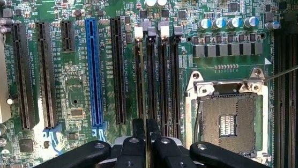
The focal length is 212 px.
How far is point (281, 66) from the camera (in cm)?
18.7
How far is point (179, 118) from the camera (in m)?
0.188
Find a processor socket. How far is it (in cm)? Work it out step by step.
Location: (227, 121)
Opposite edges: (184, 110), (268, 112)
Span in pixels = sqrt((268 - 184)**2 + (112 - 110)**2) = 84 px
Physical span ~ 7.9 cm
Distance = focal length * physical span / span in pixels = 212 * 7.9 / 84 = 19.9 cm
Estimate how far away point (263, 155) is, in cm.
19.4
